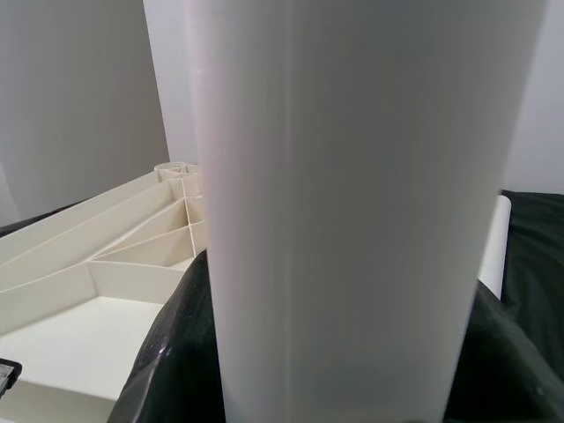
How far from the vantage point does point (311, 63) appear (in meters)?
0.046

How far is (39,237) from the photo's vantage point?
1.097 ft

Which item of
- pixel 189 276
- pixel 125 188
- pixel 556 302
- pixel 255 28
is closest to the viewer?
pixel 255 28

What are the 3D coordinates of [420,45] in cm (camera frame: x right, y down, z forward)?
(1.8, -2.1, 4.5)

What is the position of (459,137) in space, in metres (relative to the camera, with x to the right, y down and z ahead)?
(0.025, -0.010, 0.050)

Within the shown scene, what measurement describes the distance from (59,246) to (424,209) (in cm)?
34.1

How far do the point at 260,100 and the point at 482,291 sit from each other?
0.055 metres

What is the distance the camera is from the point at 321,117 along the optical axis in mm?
48

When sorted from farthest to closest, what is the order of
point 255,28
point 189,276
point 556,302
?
point 556,302 → point 189,276 → point 255,28

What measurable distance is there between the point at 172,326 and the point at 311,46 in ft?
0.162

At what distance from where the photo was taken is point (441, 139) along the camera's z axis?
50 mm

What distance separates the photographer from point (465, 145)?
0.167 ft

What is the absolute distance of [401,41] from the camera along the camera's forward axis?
45 millimetres

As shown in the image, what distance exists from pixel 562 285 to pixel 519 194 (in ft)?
0.778

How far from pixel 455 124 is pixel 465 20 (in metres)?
0.013

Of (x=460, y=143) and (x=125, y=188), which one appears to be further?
(x=125, y=188)

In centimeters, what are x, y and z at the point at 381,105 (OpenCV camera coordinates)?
(1.3, -1.4, 4.7)

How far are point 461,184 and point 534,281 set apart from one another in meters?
0.293

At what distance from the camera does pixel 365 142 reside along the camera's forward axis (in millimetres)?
49

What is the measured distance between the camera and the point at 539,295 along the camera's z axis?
26.5 centimetres

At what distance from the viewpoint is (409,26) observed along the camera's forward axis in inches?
1.74

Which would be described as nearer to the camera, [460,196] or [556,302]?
[460,196]

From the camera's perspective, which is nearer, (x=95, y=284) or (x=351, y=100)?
(x=351, y=100)
